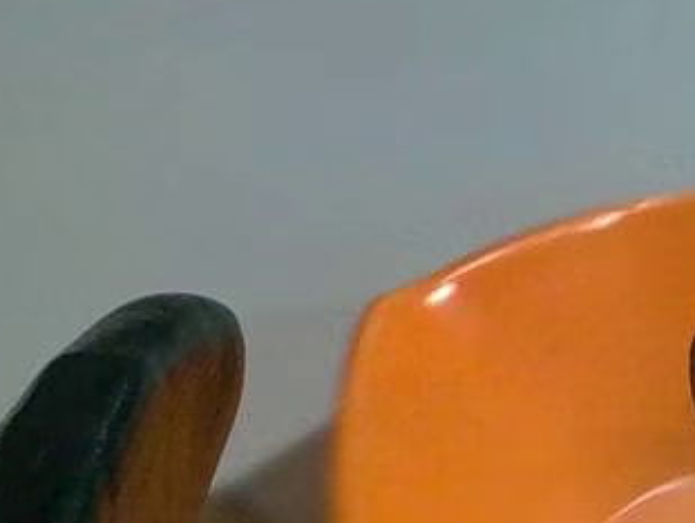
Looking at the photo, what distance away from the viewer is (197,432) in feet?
0.294

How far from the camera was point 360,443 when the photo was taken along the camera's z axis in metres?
0.164

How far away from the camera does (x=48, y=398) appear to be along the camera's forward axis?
75mm

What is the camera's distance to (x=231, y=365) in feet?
0.336

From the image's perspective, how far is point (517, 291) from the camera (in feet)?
0.649

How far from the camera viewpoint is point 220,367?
0.320 feet

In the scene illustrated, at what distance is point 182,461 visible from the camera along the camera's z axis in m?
0.084
